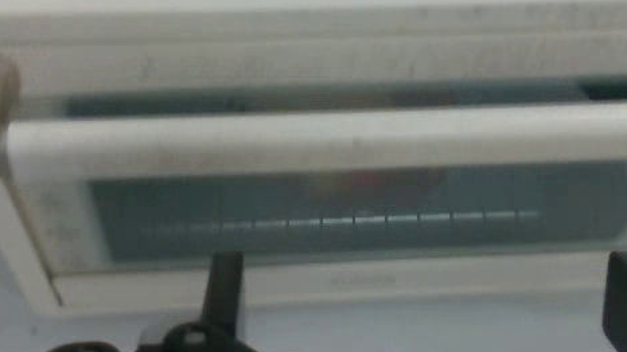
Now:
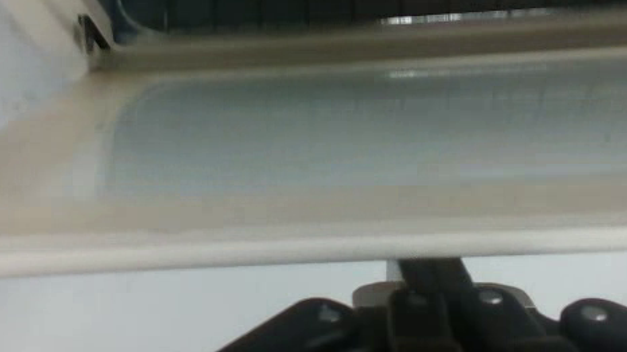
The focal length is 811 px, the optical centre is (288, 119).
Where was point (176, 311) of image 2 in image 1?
out of view
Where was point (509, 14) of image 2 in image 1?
[370, 262]
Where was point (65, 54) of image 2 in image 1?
[41, 289]
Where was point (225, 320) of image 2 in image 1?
out of view
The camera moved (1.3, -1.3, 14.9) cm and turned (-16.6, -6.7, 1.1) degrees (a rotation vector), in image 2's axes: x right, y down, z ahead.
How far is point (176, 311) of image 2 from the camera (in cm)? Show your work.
In image 1: out of view, so can't triangulate
Estimated depth ≈ 39.7 cm
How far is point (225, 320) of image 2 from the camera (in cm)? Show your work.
In image 1: out of view, so can't triangulate
Estimated depth ≈ 39.3 cm
